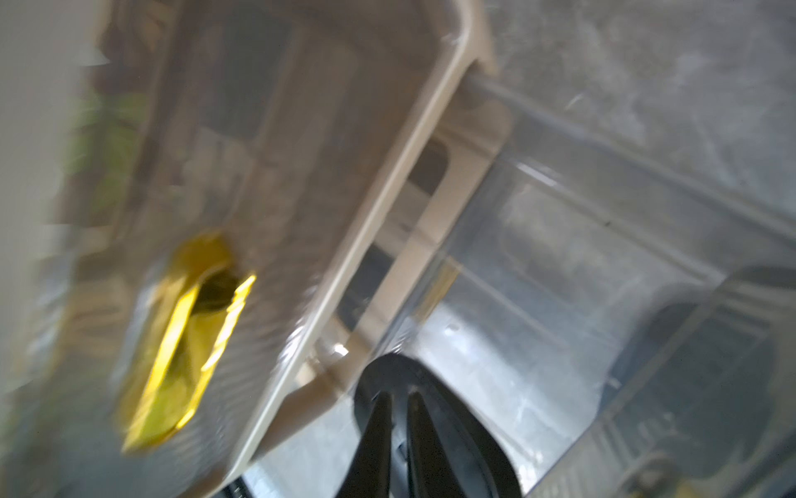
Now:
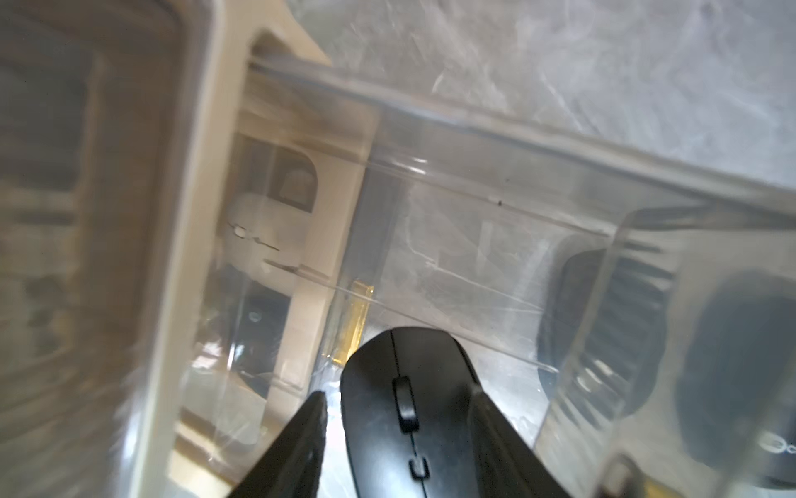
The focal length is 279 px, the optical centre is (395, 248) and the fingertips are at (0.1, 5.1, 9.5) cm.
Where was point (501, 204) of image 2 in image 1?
[608, 225]
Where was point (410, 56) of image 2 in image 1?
[552, 71]
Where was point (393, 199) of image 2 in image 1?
[496, 199]
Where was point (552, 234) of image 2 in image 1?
[653, 271]
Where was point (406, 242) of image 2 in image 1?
[498, 242]
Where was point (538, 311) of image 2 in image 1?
[618, 346]
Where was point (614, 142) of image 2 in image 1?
[763, 201]
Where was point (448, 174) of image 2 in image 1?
[565, 187]
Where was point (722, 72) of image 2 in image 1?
out of view
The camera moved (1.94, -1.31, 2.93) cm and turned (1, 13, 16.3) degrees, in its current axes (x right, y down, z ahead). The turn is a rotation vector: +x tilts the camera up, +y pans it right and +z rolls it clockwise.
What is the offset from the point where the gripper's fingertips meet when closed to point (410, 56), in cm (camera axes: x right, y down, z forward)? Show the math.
Match in image 1: (552, 71)
Lens distortion: small, but non-square pixels can throw off triangulation
Depth ≈ 20.3 cm
Right of the camera ≈ 1.0 cm
Down from the camera ≈ -13.0 cm
Offset = (right, down, depth) - fingertips = (1.0, -13.0, 20.3) - (0.1, 5.1, 9.5) = (0.9, -18.1, 10.8) cm
Would the fingertips close on that exact spot? no
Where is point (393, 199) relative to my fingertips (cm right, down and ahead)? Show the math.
Match in image 1: (496, 199)
Lens distortion: small, but non-square pixels can throw off triangulation
Depth ≈ 21.2 cm
Right of the camera ≈ -0.2 cm
Down from the camera ≈ -3.5 cm
Offset = (right, down, depth) - fingertips = (-0.2, -3.5, 21.2) - (0.1, 5.1, 9.5) = (-0.3, -8.6, 11.7) cm
Would the fingertips close on that exact spot? no
